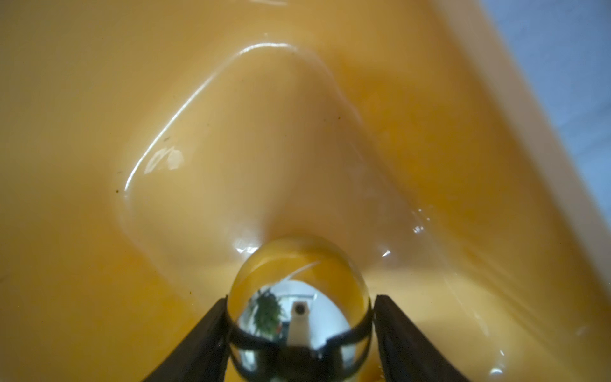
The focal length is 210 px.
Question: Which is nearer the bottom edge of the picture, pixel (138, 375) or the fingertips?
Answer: pixel (138, 375)

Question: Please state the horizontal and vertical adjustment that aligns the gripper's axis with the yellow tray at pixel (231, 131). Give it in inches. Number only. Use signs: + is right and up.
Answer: [-1.4, +2.5]

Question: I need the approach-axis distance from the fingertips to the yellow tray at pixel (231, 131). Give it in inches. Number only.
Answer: 1.7

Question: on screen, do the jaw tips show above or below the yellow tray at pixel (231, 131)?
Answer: below

